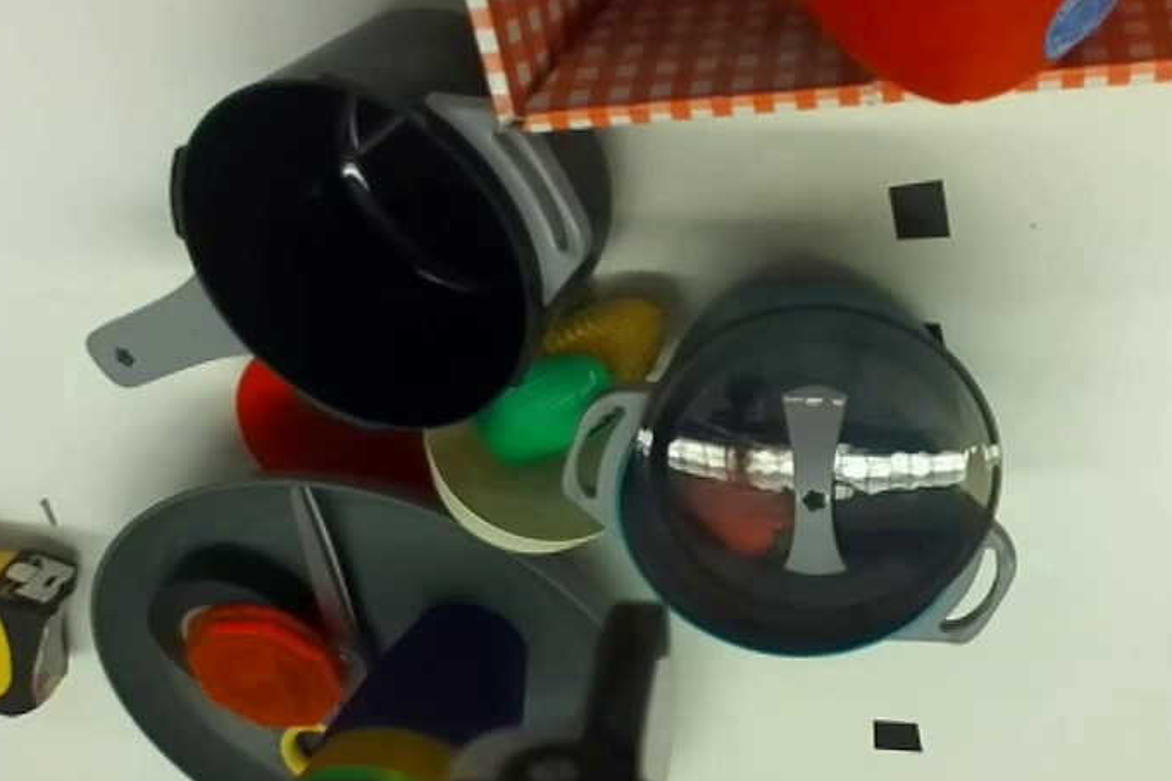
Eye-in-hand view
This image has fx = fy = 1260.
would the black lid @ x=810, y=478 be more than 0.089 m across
Yes.
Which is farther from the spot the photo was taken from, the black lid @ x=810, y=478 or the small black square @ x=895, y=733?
The small black square.
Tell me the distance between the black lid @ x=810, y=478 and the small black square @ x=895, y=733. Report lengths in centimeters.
~23.2 cm.
